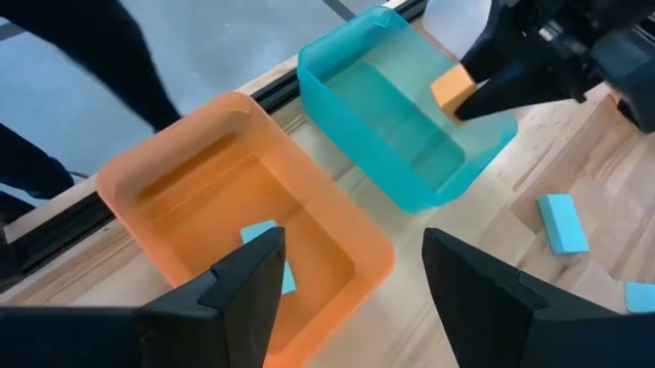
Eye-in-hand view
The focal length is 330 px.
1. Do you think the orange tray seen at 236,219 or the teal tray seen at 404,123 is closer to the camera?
The orange tray.
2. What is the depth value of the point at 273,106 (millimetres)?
334 millimetres.
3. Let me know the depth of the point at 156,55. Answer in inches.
53.6 inches.
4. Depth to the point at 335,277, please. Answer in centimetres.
28.5 centimetres.
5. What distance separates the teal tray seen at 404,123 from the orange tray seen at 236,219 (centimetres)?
20.3 centimetres.
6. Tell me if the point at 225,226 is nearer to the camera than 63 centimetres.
Yes.
